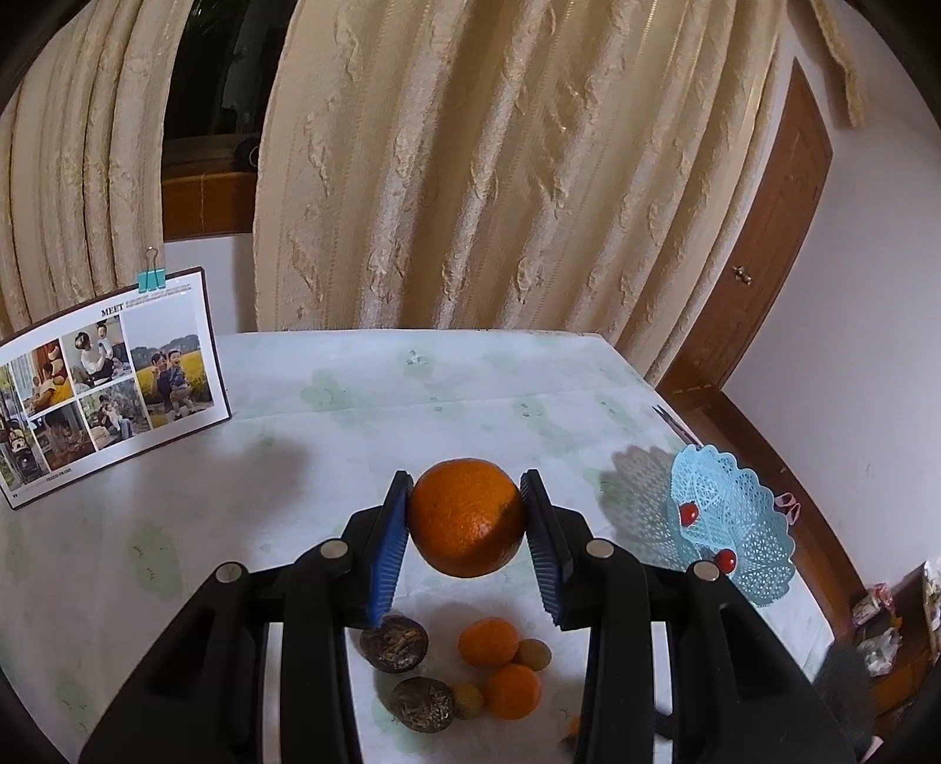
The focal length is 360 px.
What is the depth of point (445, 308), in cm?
64.7
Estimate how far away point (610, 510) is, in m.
0.33
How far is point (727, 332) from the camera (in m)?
1.60
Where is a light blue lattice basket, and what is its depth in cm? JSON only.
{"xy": [736, 518], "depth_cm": 33.9}
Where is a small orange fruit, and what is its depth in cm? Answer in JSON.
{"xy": [465, 505], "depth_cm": 9.8}
